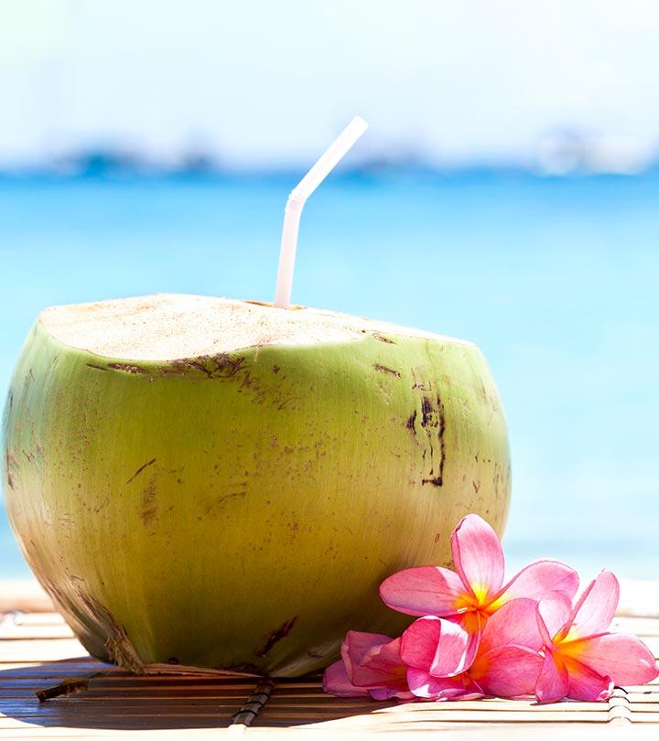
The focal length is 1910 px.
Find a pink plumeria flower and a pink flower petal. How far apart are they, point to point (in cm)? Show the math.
Pink plumeria flower: pixel (473, 582), depth ≈ 59.0 cm
Pink flower petal: pixel (423, 591), depth ≈ 59.3 cm
Gap in the image plane ≈ 1.6 cm
Depth gap = 59.3 − 59.0 = 0.3 cm
Straight-line distance = √(gap in the image plane² + depth gap²) = √(1.6² + 0.3²) = 1.6 cm
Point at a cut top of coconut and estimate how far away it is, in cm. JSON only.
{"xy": [204, 327], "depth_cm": 61.8}
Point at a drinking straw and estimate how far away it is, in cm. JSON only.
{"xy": [300, 200], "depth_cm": 66.3}
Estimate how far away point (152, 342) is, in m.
0.609
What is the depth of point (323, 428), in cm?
59.2
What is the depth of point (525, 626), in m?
0.586
